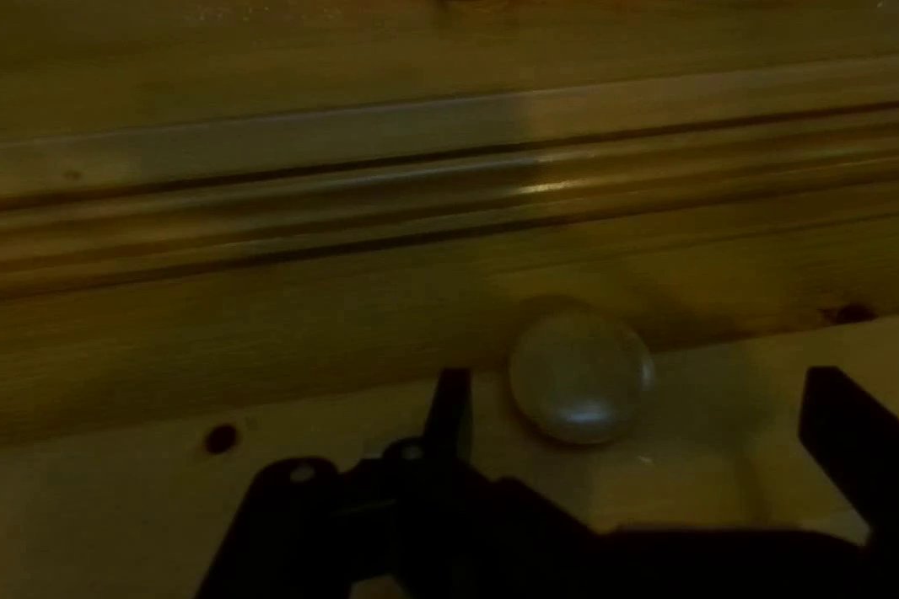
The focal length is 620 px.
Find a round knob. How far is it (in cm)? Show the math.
Location: (578, 377)
Edges: (510, 351), (641, 401)
Span in pixels = √((641 − 510)² + (401 − 351)²) = 140 px
Physical span ≈ 4.3 cm
Depth = focal length × physical span / span in pixels = 620 × 4.3 / 140 = 19.0 cm
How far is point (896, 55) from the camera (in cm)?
29.2
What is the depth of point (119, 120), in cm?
24.7
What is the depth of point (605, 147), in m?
0.248
